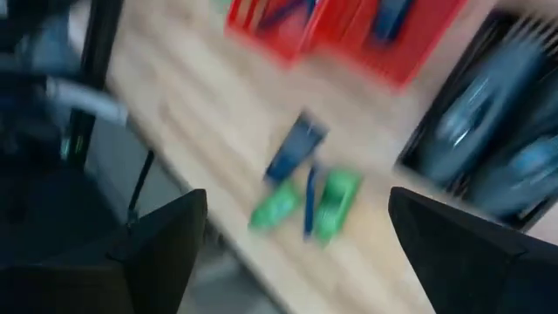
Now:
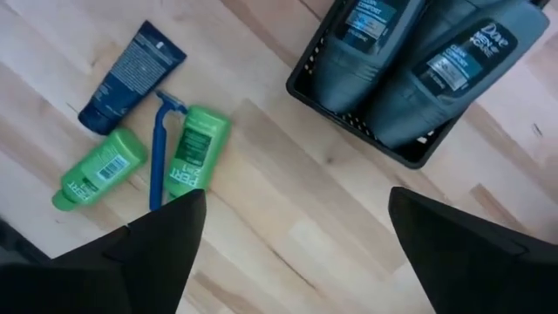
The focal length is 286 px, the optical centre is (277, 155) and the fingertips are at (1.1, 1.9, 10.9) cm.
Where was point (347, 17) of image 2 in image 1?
[443, 113]
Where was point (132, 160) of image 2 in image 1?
[293, 204]
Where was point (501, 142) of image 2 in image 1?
out of view
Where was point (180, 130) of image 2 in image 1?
[324, 185]
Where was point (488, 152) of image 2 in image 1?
out of view
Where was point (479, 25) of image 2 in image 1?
out of view
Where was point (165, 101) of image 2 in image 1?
[314, 165]
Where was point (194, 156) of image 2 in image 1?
[334, 203]
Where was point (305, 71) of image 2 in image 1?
[412, 150]
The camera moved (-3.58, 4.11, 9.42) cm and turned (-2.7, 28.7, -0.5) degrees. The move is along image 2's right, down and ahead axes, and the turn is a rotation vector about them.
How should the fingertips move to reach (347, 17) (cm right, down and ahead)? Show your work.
Same point in image 1: (443, 113)
Lens distortion: small
Without the rotation = (443, 113) rotated by (2.7, -28.7, 0.5) degrees = (285, 106)
Shift in y = 106 - 17 = 89 px
Pixels from centre = 106 - 155 = -49 px
Depth = (focal length * move down - pixels from centre * move ahead) / shift = (286 * 4.11 - (-49) * 9.42) / 89 = (1175.46 - (-461.58)) / 89 = 1637.04 / 89 = 18.4 cm
Right of the camera: about 4.6 cm
Down from the camera: about -9.0 cm
Offset = (right, down, depth) - fingertips = (4.6, -9.0, 18.4) - (1.1, 1.9, 10.9) = (3.5, -10.9, 7.5) cm
Between the fingers? no
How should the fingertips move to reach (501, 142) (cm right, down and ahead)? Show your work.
Same point in image 1: out of view, so can't triangulate
Estimated depth: about 24.3 cm
Right of the camera: about 19.4 cm
Down from the camera: about -1.1 cm
Offset = (right, down, depth) - fingertips = (19.4, -1.1, 24.3) - (1.1, 1.9, 10.9) = (18.3, -3.0, 13.4) cm
Between the fingers? no
